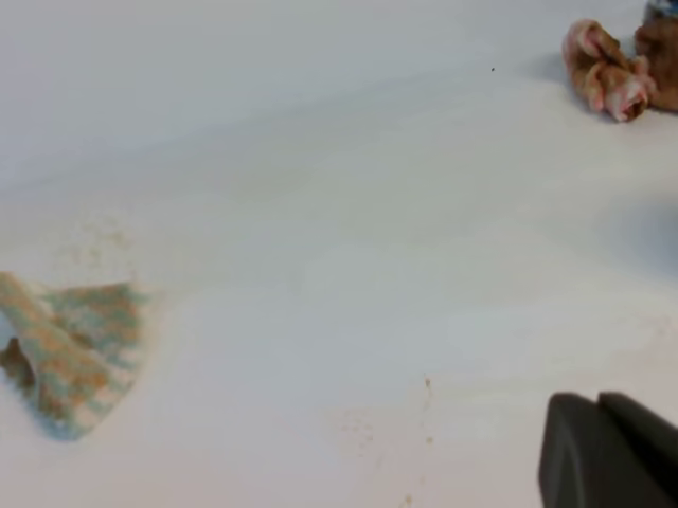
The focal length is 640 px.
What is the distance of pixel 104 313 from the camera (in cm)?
36.5

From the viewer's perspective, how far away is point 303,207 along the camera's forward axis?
1.439 feet

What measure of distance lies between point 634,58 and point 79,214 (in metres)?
0.420

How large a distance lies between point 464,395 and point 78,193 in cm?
34.0

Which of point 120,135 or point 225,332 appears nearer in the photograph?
point 225,332

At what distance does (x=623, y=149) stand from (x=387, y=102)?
0.185m

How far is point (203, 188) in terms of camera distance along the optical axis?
474 mm

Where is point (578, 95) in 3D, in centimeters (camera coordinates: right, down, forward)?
(18.9, -13.3, 48.7)

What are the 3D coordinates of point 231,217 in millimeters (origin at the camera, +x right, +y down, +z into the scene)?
(-66, -38, 443)

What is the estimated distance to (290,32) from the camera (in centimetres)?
50.8

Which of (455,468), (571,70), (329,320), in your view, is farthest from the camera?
(571,70)

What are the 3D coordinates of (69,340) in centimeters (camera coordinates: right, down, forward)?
(-14.0, 3.7, 35.1)

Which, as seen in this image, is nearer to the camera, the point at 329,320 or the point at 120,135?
the point at 329,320

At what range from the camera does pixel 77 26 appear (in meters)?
0.482

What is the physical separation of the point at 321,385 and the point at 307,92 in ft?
0.985

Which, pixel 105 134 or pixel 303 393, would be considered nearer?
pixel 303 393

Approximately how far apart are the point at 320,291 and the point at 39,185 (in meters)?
0.278

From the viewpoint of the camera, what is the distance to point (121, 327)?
36.0 cm

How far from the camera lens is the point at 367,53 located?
20.92 inches

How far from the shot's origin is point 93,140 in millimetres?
524

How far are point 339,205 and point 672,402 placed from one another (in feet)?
0.755

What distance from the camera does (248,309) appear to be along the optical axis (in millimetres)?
372

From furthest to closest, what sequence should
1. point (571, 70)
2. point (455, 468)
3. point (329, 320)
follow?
point (571, 70)
point (329, 320)
point (455, 468)
